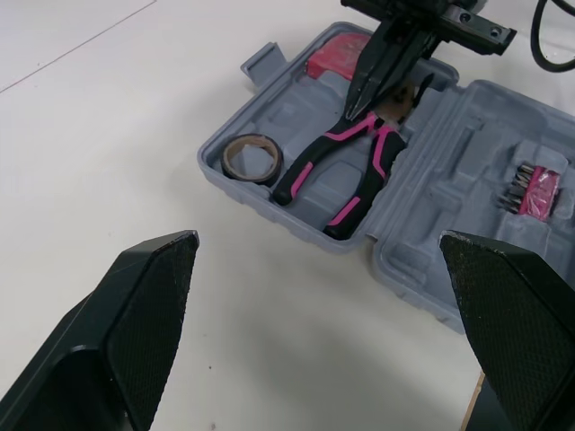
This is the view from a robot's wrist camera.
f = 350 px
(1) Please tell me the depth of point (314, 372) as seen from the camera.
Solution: ~18.2 cm.
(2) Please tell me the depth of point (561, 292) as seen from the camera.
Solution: ~6.5 cm.
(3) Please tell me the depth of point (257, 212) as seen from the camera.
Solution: ~23.0 cm.
